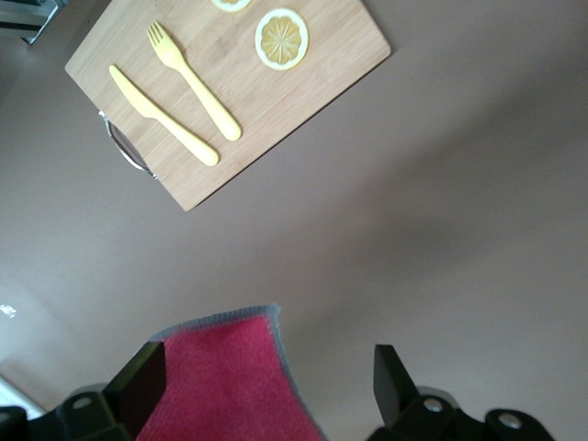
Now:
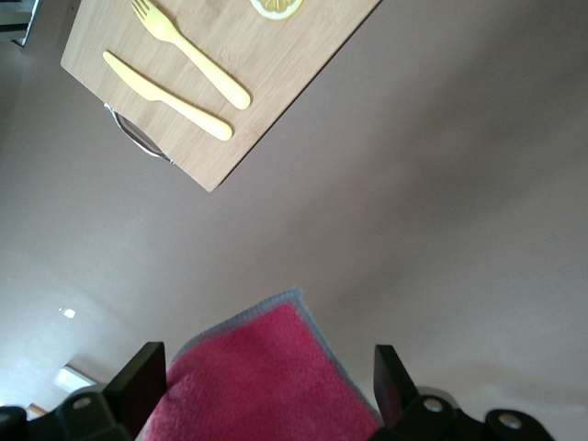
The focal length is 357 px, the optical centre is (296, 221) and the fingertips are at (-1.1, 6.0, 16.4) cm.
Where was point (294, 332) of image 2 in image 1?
[261, 343]
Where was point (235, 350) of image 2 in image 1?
[207, 348]
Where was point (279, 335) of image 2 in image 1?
[248, 343]
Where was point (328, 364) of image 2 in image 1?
[284, 378]
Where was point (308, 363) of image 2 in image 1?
[266, 374]
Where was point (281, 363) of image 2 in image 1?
[243, 369]
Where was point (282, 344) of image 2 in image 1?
[248, 352]
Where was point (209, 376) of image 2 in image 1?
[180, 369]
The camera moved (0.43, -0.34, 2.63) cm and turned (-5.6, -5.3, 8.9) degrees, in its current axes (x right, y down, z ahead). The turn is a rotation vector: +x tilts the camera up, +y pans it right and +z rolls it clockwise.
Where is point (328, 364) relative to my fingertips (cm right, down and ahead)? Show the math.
Same point in image 1: (284, 378)
Lens distortion: small
Without the rotation = (284, 378) rotated by (5.6, 5.3, -8.9) degrees = (338, 336)
Parallax in y = 336 - 364 = -28 px
Pixels from centre = 336 - 221 = 115 px
Depth = (focal length · move down - pixels from centre · move ahead) / parallax = (357 · (-0.34) - 115 · 2.63) / (-28) = (-121.38 - 302.45) / (-28) = -423.83 / (-28) = 15.1 cm
Right of the camera = (x - centre x) · depth / focal length = (328 - 296) · 15.1 / 357 = 1.4 cm
Down from the camera = (y - centre y) · depth / focal length = (364 - 221) · 15.1 / 357 = 6.0 cm
From the fingertips = (right, down, depth) - fingertips = (1.4, 6.0, 15.1) - (-1.1, 6.0, 16.4) = (2.5, 0.0, -1.3) cm
Between the fingers? maybe
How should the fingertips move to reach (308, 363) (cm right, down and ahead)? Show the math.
Same point in image 1: (266, 374)
Lens distortion: small
Without the rotation = (266, 374) rotated by (5.6, 5.3, -8.9) degrees = (320, 334)
Parallax in y = 334 - 363 = -29 px
Pixels from centre = 334 - 221 = 113 px
Depth = (focal length · move down - pixels from centre · move ahead) / parallax = (357 · (-0.34) - 113 · 2.63) / (-29) = (-121.38 - 297.19) / (-29) = -418.57 / (-29) = 14.4 cm
Right of the camera = (x - centre x) · depth / focal length = (308 - 296) · 14.4 / 357 = 0.5 cm
Down from the camera = (y - centre y) · depth / focal length = (363 - 221) · 14.4 / 357 = 5.7 cm
From the fingertips = (right, down, depth) - fingertips = (0.5, 5.7, 14.4) - (-1.1, 6.0, 16.4) = (1.6, -0.3, -2.0) cm
Between the fingers? yes
